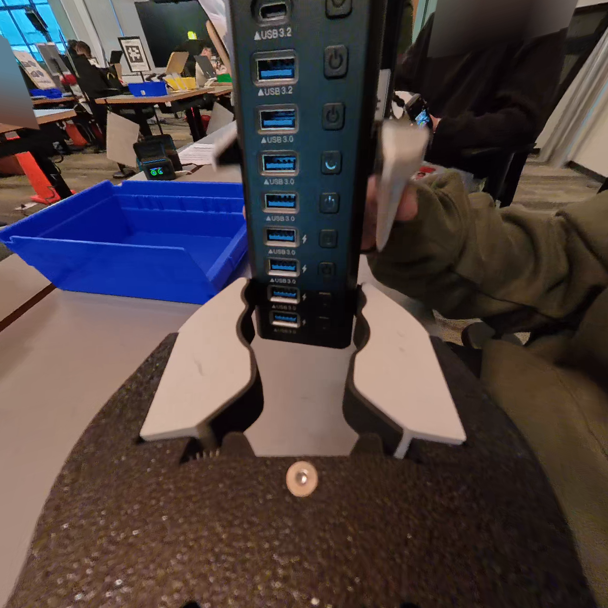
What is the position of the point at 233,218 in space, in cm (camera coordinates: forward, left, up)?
(47.6, 13.2, 16.0)

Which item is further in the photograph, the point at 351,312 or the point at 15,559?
the point at 15,559

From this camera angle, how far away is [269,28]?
0.269 feet

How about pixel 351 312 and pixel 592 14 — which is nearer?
pixel 351 312

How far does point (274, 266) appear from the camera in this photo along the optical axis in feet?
0.385

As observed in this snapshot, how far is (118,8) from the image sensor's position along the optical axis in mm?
4928

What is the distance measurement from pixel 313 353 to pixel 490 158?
3.009 ft

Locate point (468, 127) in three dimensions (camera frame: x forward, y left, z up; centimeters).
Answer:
(74.1, -47.9, 51.2)

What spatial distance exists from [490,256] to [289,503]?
11.44 inches

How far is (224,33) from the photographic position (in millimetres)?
836

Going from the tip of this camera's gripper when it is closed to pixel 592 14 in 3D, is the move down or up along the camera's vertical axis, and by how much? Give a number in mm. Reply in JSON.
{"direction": "up", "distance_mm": 811}

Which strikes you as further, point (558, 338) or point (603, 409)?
point (558, 338)

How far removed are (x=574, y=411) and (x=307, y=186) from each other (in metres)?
0.274

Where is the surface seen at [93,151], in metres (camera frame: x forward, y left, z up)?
(4.042, 3.339, 2.421)

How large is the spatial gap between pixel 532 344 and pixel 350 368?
33.7 cm

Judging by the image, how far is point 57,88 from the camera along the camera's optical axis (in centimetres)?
376.2

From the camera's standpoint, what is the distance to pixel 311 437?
235 mm

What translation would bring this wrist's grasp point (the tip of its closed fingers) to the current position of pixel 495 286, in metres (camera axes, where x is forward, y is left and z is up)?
(0.122, -0.200, 0.008)

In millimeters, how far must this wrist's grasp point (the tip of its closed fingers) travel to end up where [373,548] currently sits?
114

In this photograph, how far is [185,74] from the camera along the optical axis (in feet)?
11.372

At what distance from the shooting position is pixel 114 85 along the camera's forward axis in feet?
10.615

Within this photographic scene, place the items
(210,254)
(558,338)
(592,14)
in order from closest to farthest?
(558,338) → (210,254) → (592,14)

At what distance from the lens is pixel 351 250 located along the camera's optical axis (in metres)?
0.108

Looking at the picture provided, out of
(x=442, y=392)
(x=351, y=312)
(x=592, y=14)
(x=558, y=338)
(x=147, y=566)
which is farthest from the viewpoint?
(x=592, y=14)

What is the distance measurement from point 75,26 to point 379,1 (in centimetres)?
848.0

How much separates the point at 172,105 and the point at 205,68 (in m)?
1.789

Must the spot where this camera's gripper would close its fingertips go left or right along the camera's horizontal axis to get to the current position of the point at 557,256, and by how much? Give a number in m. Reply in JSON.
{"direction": "right", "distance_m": 0.257}
